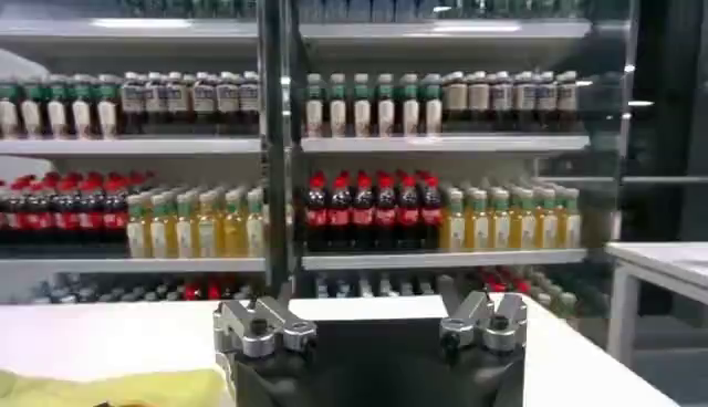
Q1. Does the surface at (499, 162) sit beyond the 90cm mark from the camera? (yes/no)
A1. yes

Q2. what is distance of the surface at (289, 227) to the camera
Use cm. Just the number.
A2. 102.2

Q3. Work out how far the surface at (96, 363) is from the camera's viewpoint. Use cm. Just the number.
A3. 43.1

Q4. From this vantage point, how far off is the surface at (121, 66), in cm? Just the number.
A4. 135.2

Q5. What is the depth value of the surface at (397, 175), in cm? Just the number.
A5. 126.3

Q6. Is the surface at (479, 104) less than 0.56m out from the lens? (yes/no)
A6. no

